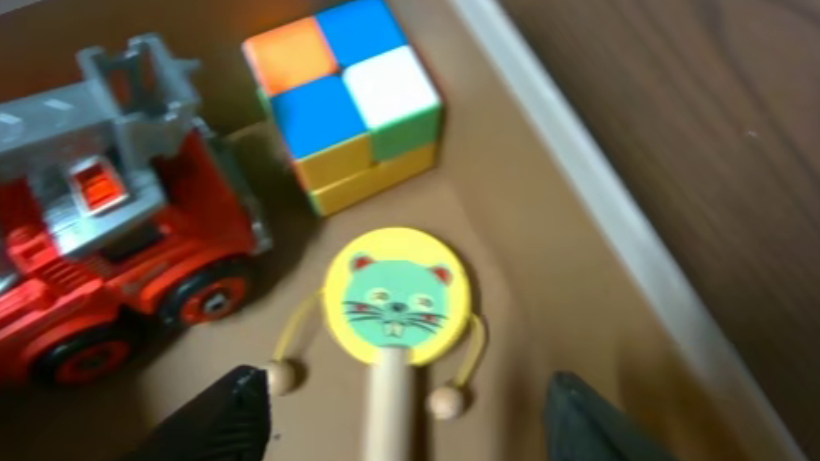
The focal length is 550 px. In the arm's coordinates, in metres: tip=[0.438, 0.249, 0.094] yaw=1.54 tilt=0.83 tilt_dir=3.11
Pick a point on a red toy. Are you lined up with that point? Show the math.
Red toy: pixel (46, 308)
Spot straight below the gripper: (404, 428)
Gap right in the image ≈ -0.091 m
Gap up in the image ≈ 0.026 m
Image right, in the arm's axes = (cos(yaw), sin(yaw)) = (cos(1.54), sin(1.54)) = (0.031, 1.000)
Image up, in the arm's axes = (-sin(yaw), cos(yaw)) = (-1.000, 0.031)
Move = gap right × image right + gap up × image up = -0.091 × (0.031, 1.000) + 0.026 × (-1.000, 0.031) = (-0.029, -0.090) m
Goal = tip + move = (0.438, 0.249) + (-0.029, -0.090) = (0.409, 0.159) m
Distance to move = √((-0.029)² + (-0.090)²) = 0.095 m
Lined up (within 0.02 m)? 0.095 ≥ 0.02, so no
